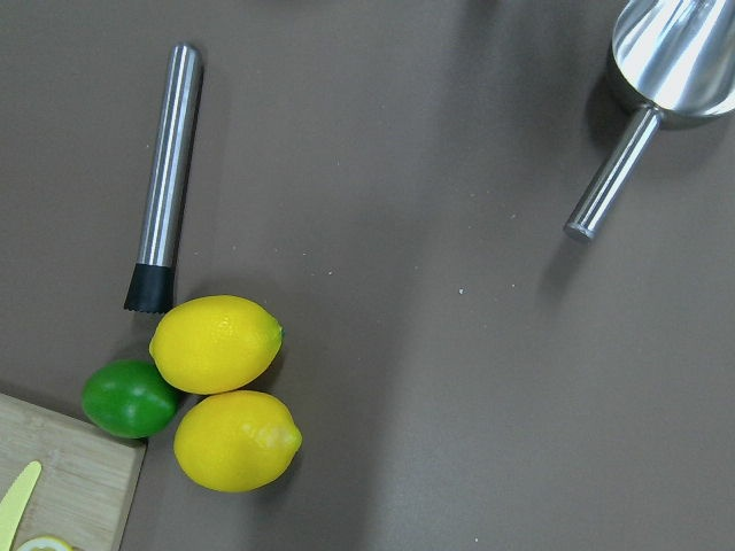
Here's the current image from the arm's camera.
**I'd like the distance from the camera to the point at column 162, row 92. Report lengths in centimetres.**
42.1 centimetres

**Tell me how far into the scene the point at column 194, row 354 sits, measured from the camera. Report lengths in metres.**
0.345 metres

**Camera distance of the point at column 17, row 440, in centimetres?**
40.3 centimetres

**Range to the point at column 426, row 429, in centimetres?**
38.1 centimetres

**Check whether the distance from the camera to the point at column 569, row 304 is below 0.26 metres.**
no

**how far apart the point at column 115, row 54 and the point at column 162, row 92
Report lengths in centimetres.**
5.4 centimetres

